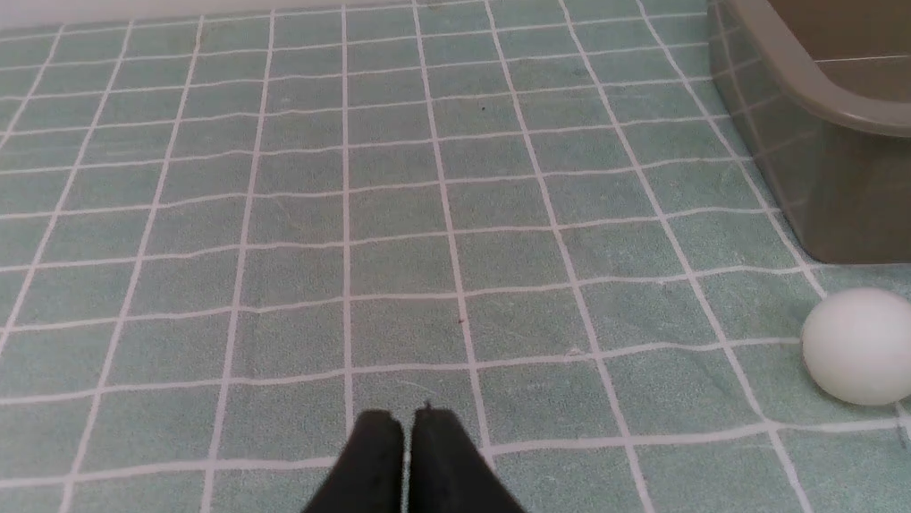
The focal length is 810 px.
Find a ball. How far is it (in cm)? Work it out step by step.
Pixel: (867, 346)
Endpoints: (868, 287), (868, 406)
Size in pixels = 406 − 287 = 119 px
Real size ≈ 4.0 cm
Depth = focal length × real size ÷ size in pixels = 810 × 4.0 ÷ 119 = 27.2 cm
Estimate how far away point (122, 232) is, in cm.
38.0
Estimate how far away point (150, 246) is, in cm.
37.1
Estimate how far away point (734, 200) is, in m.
0.370
